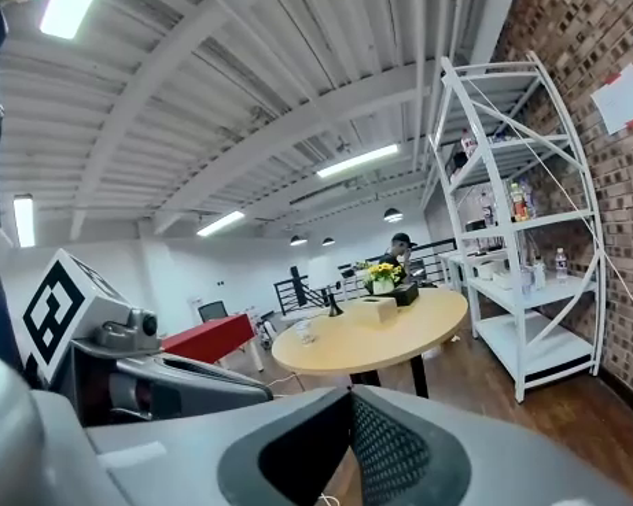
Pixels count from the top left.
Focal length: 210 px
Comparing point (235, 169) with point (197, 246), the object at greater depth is point (197, 246).
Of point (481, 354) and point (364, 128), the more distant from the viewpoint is point (364, 128).
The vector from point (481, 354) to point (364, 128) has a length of 10.3 ft.
